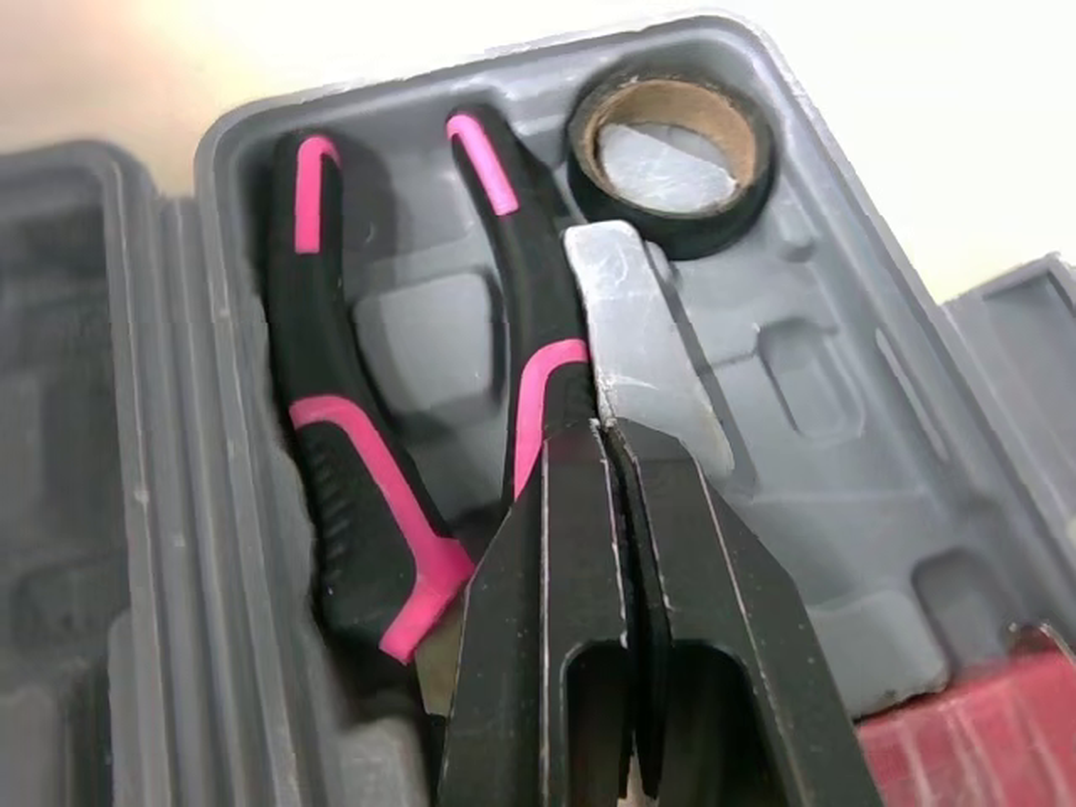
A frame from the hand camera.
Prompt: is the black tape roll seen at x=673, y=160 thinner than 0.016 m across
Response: no

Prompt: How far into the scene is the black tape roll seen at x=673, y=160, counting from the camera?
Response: Looks like 5.2 in.

